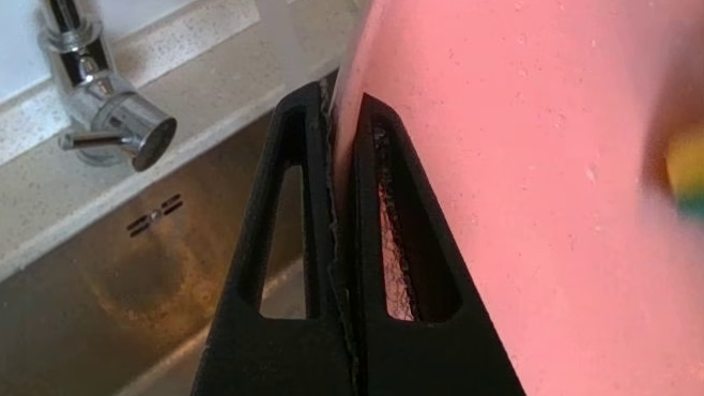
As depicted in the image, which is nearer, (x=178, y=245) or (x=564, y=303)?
(x=564, y=303)

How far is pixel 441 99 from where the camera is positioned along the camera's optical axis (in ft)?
0.534

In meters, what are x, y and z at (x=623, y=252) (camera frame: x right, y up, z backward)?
(0.073, -0.014, -0.204)

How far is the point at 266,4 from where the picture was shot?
1.926 ft

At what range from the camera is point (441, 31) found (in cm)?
16.1

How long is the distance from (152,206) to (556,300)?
38.8 centimetres

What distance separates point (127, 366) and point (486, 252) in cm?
48.5

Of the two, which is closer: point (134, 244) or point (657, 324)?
point (657, 324)

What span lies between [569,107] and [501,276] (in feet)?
0.160

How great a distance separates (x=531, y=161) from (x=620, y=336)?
0.192ft

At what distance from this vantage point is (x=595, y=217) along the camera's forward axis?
198 mm

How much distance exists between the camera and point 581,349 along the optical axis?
196mm

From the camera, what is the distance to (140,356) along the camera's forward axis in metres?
0.590

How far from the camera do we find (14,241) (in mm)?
465

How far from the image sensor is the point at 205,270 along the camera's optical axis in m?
0.600

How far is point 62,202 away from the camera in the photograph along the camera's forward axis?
487 millimetres

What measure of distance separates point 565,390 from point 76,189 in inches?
15.78

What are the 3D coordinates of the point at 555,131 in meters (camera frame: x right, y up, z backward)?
(0.052, 0.018, -0.187)

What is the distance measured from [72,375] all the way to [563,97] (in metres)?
0.483

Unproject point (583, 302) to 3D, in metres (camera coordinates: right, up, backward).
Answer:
(0.060, -0.027, -0.196)

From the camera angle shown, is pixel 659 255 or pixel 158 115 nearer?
pixel 659 255
